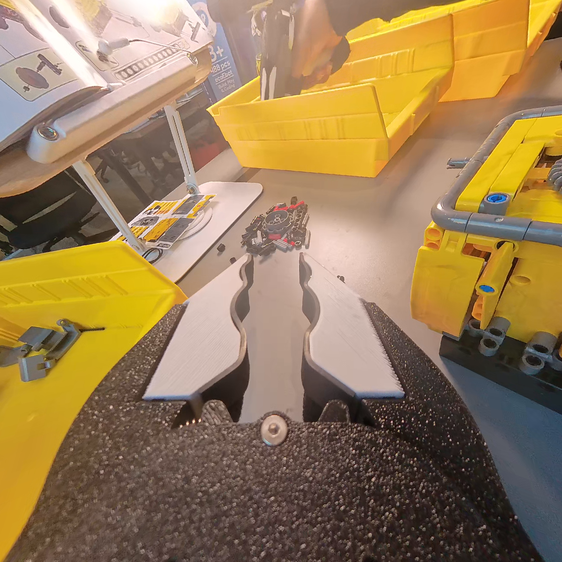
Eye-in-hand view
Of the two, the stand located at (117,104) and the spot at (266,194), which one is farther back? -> I think the spot at (266,194).
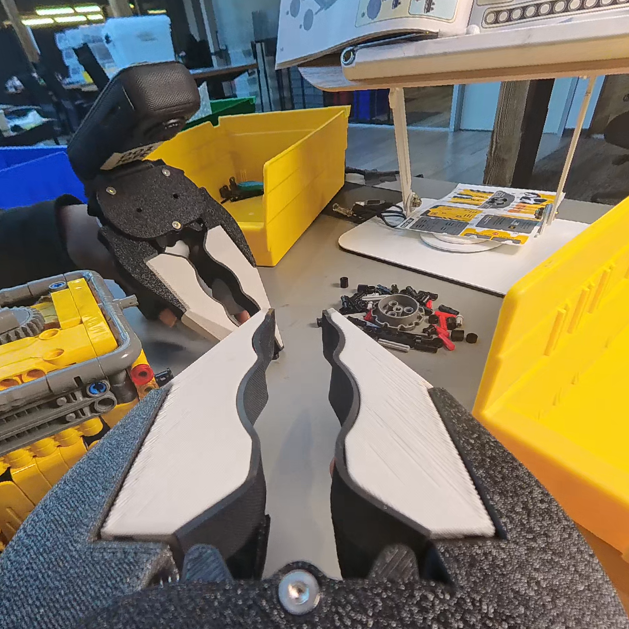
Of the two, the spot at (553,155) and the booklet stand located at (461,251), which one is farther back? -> I think the spot at (553,155).
